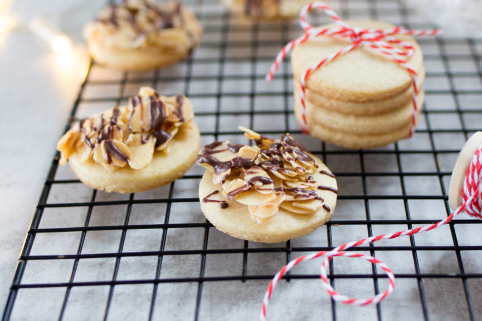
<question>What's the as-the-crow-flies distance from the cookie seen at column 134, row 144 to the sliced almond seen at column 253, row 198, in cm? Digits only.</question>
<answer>6.3</answer>
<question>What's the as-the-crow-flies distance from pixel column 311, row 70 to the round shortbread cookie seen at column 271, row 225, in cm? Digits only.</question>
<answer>7.5</answer>
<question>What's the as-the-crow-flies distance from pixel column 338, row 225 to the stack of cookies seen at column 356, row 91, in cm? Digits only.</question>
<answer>5.7</answer>
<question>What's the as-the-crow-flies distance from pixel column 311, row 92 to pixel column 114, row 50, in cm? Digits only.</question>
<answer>11.3</answer>
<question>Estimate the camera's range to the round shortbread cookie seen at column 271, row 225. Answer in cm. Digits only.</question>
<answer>30.0</answer>
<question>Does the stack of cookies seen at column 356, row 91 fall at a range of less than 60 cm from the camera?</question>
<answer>yes</answer>
